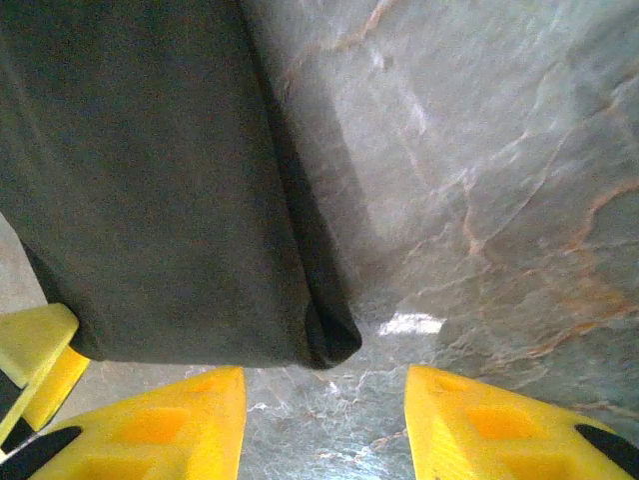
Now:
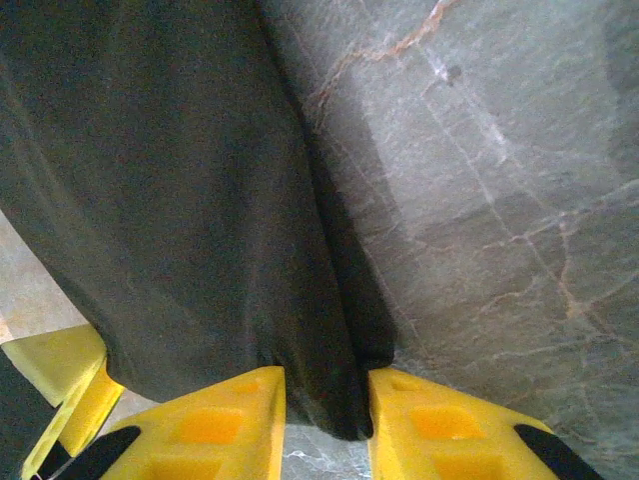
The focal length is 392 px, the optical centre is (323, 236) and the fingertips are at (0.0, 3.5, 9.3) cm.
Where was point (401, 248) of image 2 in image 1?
[349, 205]
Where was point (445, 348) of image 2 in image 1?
[383, 290]
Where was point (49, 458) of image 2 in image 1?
[13, 432]
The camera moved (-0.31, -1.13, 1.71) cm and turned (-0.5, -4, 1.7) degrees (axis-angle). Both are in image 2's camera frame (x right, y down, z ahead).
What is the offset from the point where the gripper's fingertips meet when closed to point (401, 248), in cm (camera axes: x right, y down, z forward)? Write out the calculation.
Match in image 1: (349, 205)
Lens distortion: small
Corrected for the turn = (349, 205) rotated by (0.5, 4, -1.7) degrees = (376, 200)
Parallax in y = 200 - 248 = -48 px
Pixels from centre = 200 - 236 = -36 px
Depth = (focal length * move down - pixels from centre * move ahead) / parallax = (392 * (-1.13) - (-36) * 1.71) / (-48) = (-442.96 - (-61.56)) / (-48) = -381.4 / (-48) = 7.9 cm
Right of the camera = (x - centre x) * depth / focal length = (401 - 323) * 7.9 / 392 = 1.6 cm
Down from the camera = (y - centre y) * depth / focal length = (248 - 236) * 7.9 / 392 = 0.2 cm
Offset = (right, down, depth) - fingertips = (1.6, 0.2, 7.9) - (0.0, 3.5, 9.3) = (1.6, -3.3, -1.4) cm
Is that point where the fingertips would close? no
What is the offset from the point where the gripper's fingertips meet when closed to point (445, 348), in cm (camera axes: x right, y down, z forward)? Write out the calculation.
Match in image 1: (383, 290)
Lens distortion: small
Corrected for the turn = (383, 290) rotated by (0.5, 4, -1.7) degrees = (413, 285)
Parallax in y = 285 - 348 = -63 px
Pixels from centre = 285 - 236 = 49 px
Depth = (focal length * move down - pixels from centre * move ahead) / parallax = (392 * (-1.13) - 49 * 1.71) / (-63) = (-442.96 - 83.79) / (-63) = -526.75 / (-63) = 8.4 cm
Right of the camera = (x - centre x) * depth / focal length = (445 - 323) * 8.4 / 392 = 2.6 cm
Down from the camera = (y - centre y) * depth / focal length = (348 - 236) * 8.4 / 392 = 2.4 cm
Offset = (right, down, depth) - fingertips = (2.6, 2.4, 8.4) - (0.0, 3.5, 9.3) = (2.6, -1.1, -0.9) cm
Is that point where the fingertips would close? maybe
